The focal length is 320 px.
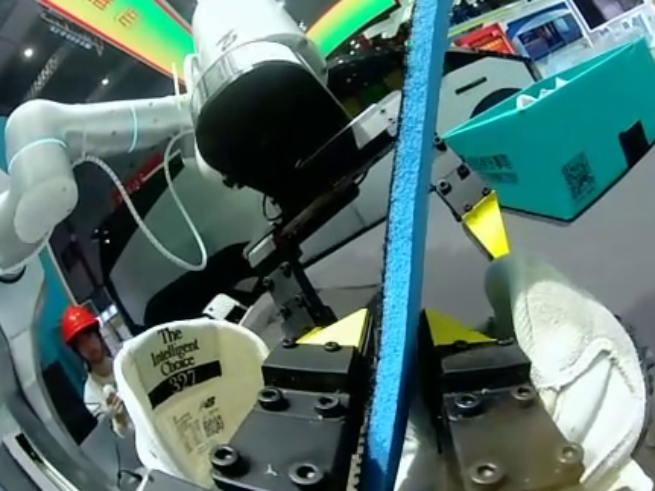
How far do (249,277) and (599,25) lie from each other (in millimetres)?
7266

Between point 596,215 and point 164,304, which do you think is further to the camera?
point 164,304

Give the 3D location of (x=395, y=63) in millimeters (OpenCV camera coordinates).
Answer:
(528, -1517, 2337)

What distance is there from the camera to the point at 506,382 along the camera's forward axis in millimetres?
70

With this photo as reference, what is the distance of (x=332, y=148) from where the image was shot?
166mm

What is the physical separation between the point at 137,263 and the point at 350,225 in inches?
81.79

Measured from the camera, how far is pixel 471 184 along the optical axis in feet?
0.431

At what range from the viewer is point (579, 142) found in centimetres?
26.0

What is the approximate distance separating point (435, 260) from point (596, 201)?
24.4cm

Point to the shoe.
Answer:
[570, 354]

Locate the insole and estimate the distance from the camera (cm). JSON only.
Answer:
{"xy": [412, 181], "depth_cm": 7.4}

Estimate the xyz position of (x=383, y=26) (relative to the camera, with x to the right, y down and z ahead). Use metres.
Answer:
(1.048, -4.738, 5.779)

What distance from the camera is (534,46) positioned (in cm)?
480.7

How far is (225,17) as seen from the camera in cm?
20.9

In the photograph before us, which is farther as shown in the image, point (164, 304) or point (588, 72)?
point (164, 304)

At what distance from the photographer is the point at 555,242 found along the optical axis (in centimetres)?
27.7

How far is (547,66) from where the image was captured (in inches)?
183.24

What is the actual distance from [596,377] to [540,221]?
340 mm

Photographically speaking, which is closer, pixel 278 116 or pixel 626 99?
pixel 278 116
